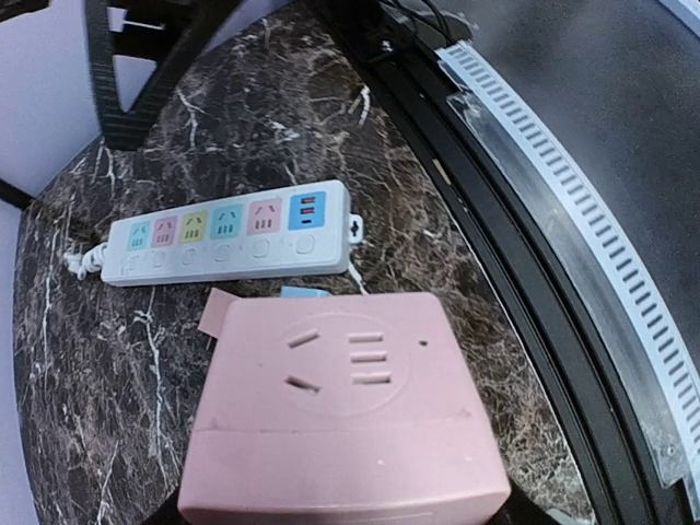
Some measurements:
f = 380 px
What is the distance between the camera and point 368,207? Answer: 33.6cm
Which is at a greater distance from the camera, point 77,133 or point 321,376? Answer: point 77,133
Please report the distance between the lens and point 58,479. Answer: 35.8cm
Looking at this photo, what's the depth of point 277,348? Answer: 8.0cm
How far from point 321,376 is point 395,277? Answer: 24.0cm
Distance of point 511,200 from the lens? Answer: 29.4cm
